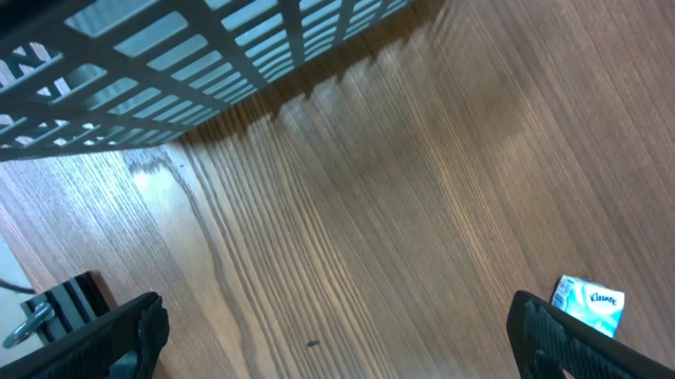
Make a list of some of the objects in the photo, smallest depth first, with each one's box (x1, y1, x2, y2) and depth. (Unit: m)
1. gray plastic basket: [0, 0, 409, 160]; 0.199 m
2. Kleenex tissue pack: [553, 275, 624, 338]; 0.321 m

